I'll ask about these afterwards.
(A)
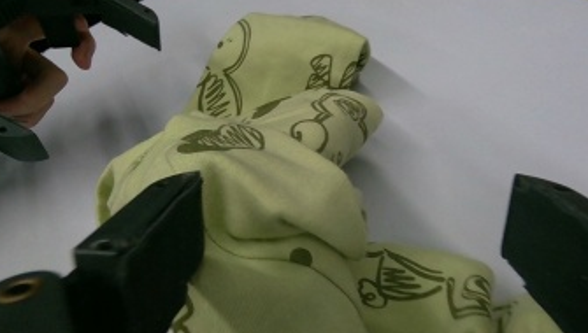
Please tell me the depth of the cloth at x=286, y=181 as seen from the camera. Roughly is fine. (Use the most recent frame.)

Approximately 12 cm.

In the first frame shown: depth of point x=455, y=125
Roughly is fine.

Approximately 23 cm.

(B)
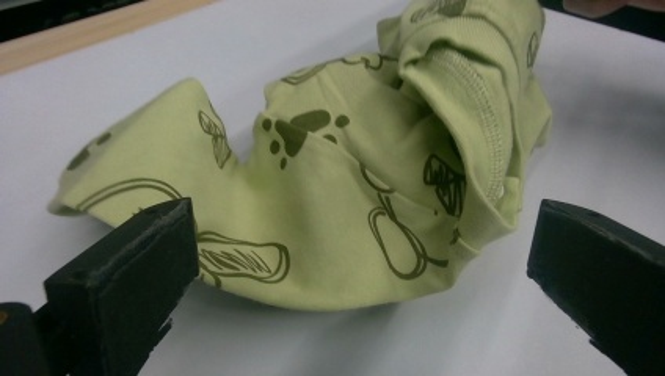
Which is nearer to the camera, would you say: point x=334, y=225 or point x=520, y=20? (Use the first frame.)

Point x=334, y=225.

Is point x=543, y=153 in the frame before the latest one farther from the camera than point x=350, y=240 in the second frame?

Yes.

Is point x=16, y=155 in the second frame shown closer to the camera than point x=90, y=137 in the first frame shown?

Yes.

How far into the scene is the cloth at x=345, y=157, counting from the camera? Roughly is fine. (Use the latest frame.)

Approximately 16 cm.

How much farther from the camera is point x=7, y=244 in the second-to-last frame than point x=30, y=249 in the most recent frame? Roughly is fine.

12 cm.

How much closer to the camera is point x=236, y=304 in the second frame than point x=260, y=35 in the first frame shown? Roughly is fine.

9 cm.

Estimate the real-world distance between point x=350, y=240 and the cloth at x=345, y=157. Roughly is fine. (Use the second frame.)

Approximately 4 cm.

